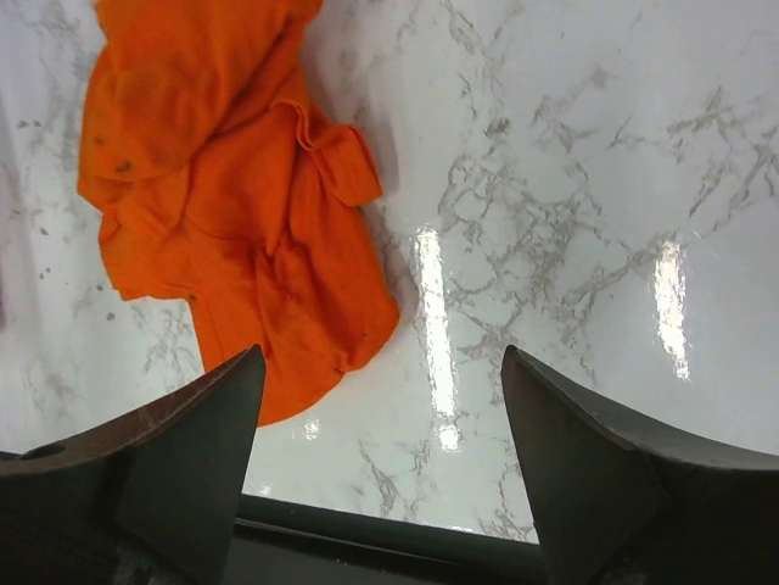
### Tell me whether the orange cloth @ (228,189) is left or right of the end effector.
left

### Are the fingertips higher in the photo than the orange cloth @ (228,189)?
no

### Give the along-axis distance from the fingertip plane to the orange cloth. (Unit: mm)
approximately 132 mm

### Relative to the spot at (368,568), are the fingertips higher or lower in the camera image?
higher

